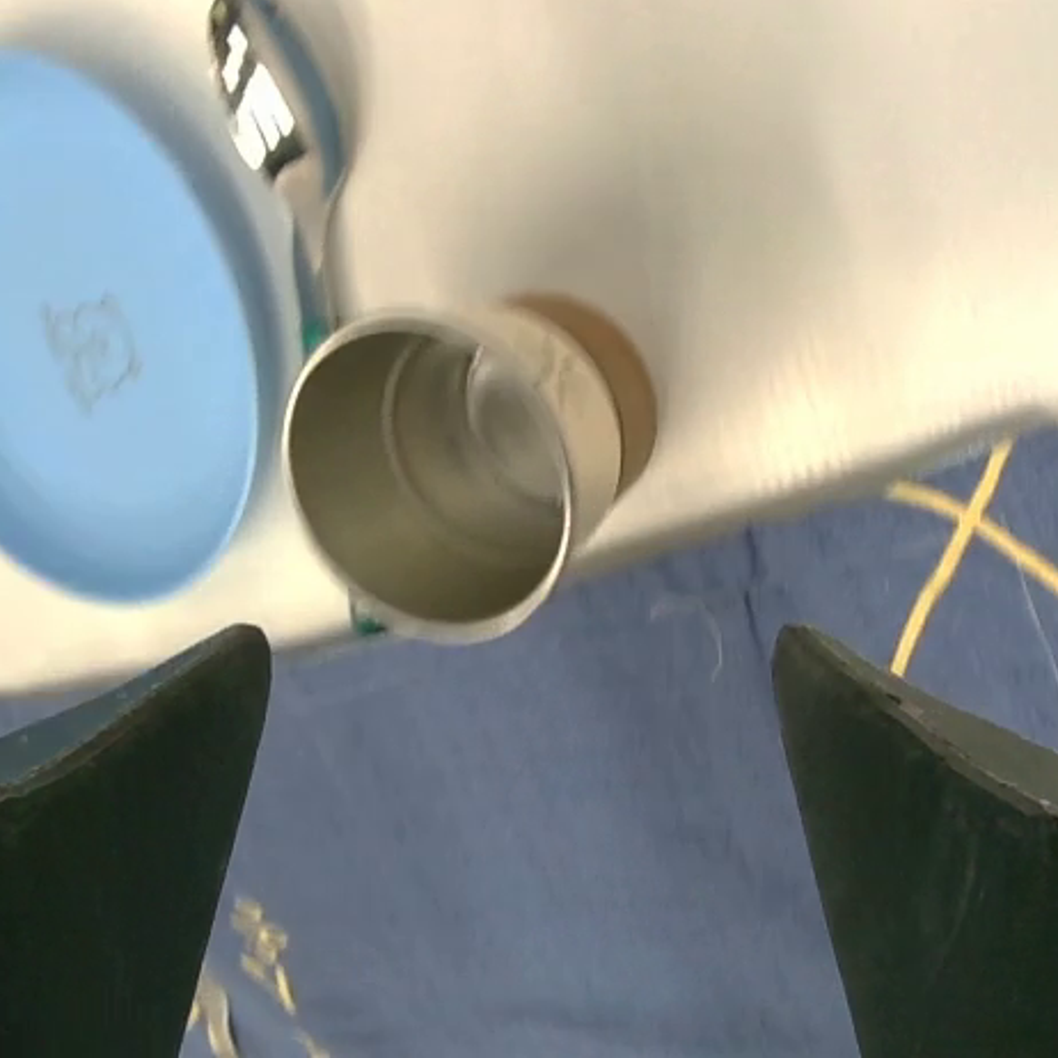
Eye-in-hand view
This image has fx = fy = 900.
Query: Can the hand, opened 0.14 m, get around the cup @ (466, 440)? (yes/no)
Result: yes
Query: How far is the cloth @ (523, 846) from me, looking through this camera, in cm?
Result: The cloth @ (523, 846) sits about 33.5 cm away.
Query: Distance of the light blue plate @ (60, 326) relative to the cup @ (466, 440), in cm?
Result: The distance is about 18.9 cm.
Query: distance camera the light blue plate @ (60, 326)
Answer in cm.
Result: Roughly 34.1 cm from the viewpoint.
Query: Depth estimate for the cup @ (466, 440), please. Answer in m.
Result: Approximately 0.258 m.
